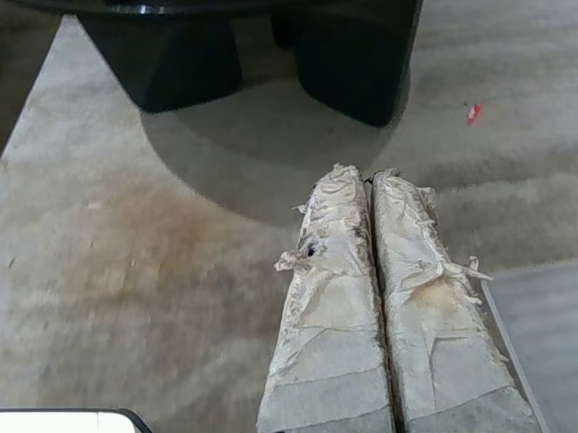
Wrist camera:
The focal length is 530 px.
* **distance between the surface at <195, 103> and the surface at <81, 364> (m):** 0.616
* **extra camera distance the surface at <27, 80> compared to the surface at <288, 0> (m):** 0.722
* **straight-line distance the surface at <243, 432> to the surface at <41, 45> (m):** 1.167
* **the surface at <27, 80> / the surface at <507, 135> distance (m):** 1.112
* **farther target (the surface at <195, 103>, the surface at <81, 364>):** surface at <195, 103>
